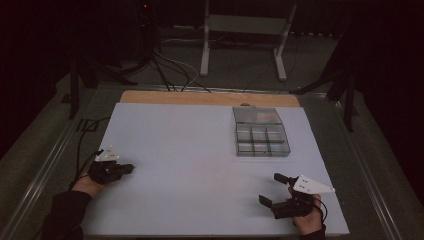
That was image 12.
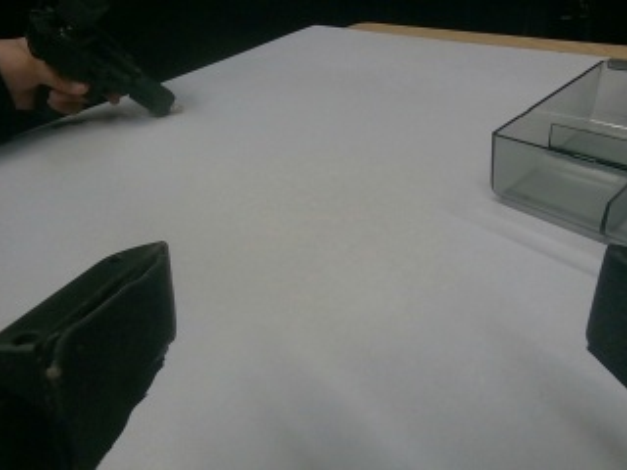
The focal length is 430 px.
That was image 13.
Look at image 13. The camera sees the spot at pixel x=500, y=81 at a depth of 37.5 centimetres.
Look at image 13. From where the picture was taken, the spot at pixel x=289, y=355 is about 19.1 centimetres away.
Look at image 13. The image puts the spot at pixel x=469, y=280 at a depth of 20.3 centimetres.
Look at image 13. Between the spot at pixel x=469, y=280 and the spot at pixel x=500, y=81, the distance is 25.4 centimetres.
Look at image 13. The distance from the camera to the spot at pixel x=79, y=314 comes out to 6.6 centimetres.
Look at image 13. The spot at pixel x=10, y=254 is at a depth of 30.5 centimetres.
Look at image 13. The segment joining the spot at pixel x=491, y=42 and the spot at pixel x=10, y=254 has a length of 49.3 centimetres.
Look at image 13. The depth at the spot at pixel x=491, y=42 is 46.2 centimetres.
